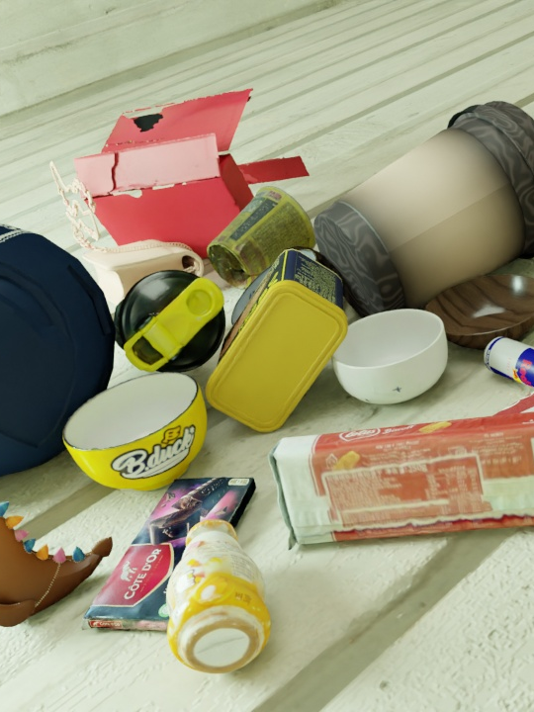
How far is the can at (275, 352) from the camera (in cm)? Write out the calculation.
Opposite edges: (326, 266), (229, 417)
True size ≈ 16.1 cm
Size in pixels = sqrt((326 - 229)^2 + (417 - 266)^2) = 179 px
Focal length ≈ 910 px
Distance = focal length * true size / size in pixels = 910 * 16.1 / 179 = 81.8 cm
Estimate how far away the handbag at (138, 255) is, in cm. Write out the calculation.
Opposite edges: (52, 175), (204, 270)
True size ≈ 21.9 cm
Size in pixels = sqrt((204 - 52)^2 + (270 - 175)^2) = 179 px
Distance = focal length * true size / size in pixels = 910 * 21.9 / 179 = 111.3 cm
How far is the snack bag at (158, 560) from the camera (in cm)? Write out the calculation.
Opposite edges: (222, 476), (120, 629)
True size ≈ 13.7 cm
Size in pixels = sqrt((222 - 120)^2 + (629 - 476)^2) = 184 px
Distance = focal length * true size / size in pixels = 910 * 13.7 / 184 = 67.8 cm
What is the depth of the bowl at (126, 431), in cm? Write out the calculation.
Opposite edges: (62, 429), (207, 429)
True size ≈ 12.3 cm
Size in pixels = 207 - 62 = 145 px
Distance = focal length * true size / size in pixels = 910 * 12.3 / 145 = 77.2 cm
